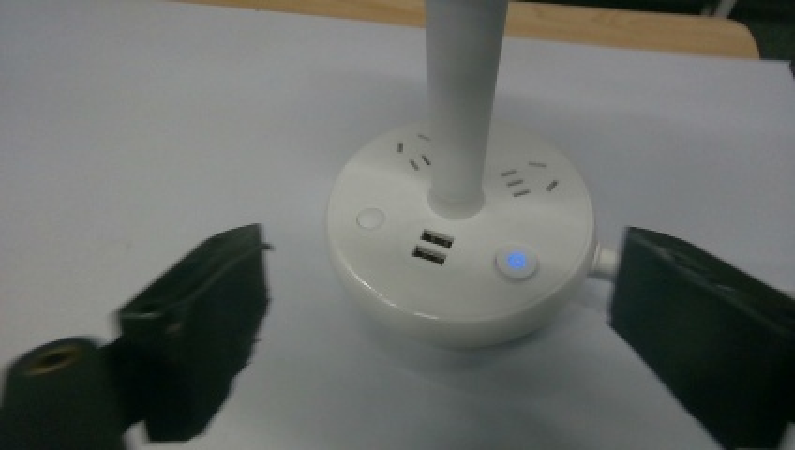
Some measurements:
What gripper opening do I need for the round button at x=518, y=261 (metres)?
0.015 metres
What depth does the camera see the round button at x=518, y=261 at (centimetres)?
15.9 centimetres
